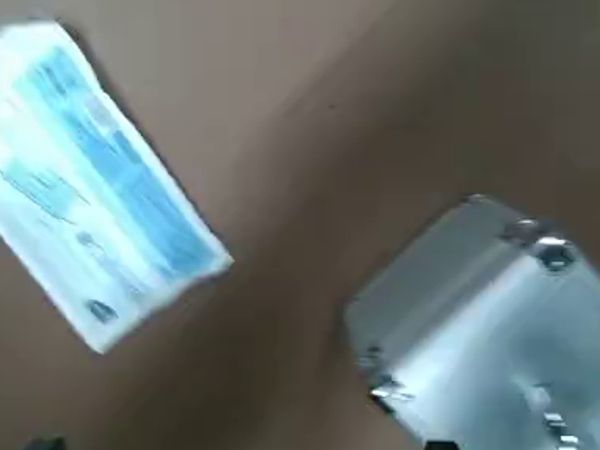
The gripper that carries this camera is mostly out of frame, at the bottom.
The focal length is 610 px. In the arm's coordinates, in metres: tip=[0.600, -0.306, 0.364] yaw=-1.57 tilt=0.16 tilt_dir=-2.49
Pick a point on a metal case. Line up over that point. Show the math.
Metal case: at (495, 344)
Where the gripper would land: (236, 203)
Gap right in the image ≈ 0.161 m
Gap up in the image ≈ -0.066 m
Image right, in the arm's axes = (cos(yaw), sin(yaw)) = (cos(-1.57), sin(-1.57)) = (0.001, -1.000)
Image up, in the arm's axes = (-sin(yaw), cos(yaw)) = (1.000, 0.001)
Move = gap right · image right + gap up · image up = 0.161 · (0.001, -1.000) + (-0.066) · (1.000, 0.001) = (-0.066, -0.161) m
Goal = tip + move = (0.600, -0.306) + (-0.066, -0.161) = (0.534, -0.467) m
Distance to move = √((-0.066)² + (-0.161)²) = 0.174 m
Lined up before the move (within 0.02 m)? 0.174 ≥ 0.02, so no
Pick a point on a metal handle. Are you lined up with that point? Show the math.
Metal handle: at (572, 442)
Where the gripper would land: (236, 203)
Gap right in the image ≈ 0.219 m
Gap up in the image ≈ -0.138 m
Image right, in the arm's axes = (cos(yaw), sin(yaw)) = (cos(-1.57), sin(-1.57)) = (0.001, -1.000)
Image up, in the arm's axes = (-sin(yaw), cos(yaw)) = (1.000, 0.001)
Move = gap right · image right + gap up · image up = 0.219 · (0.001, -1.000) + (-0.138) · (1.000, 0.001) = (-0.138, -0.219) m
Goal = tip + move = (0.600, -0.306) + (-0.138, -0.219) = (0.462, -0.525) m
Distance to move = √((-0.138)² + (-0.219)²) = 0.259 m
Lined up (within 0.02 m)? 0.259 ≥ 0.02, so no
